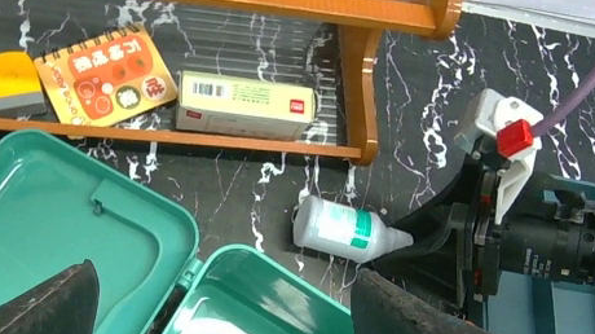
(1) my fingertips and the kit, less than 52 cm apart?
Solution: yes
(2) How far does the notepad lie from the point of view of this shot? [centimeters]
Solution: 44.8
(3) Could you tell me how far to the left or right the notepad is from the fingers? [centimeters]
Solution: left 10.8
